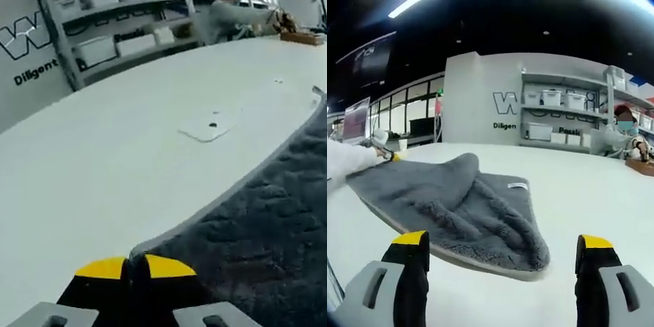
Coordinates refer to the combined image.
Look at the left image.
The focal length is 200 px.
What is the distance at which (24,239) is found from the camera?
153 mm

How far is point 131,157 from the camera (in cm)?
22.8

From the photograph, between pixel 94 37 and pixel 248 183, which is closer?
pixel 248 183

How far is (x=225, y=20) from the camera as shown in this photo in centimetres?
120.3

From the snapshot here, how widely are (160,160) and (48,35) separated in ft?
7.777

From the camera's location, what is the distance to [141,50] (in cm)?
197.4

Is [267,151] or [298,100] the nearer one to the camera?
[267,151]

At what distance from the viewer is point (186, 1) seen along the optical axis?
175.9cm

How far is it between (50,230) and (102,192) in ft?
0.209

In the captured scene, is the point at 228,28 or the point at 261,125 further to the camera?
the point at 228,28

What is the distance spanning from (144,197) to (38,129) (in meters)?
0.398

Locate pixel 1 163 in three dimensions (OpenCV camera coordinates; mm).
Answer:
(-340, -3, 327)

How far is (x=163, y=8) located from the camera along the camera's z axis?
7.253 ft

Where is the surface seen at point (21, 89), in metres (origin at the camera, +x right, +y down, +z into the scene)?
(-1.532, -0.842, 1.712)

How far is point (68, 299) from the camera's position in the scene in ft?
0.199

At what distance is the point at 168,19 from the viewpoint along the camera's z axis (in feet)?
7.689

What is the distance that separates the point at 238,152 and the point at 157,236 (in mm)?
117
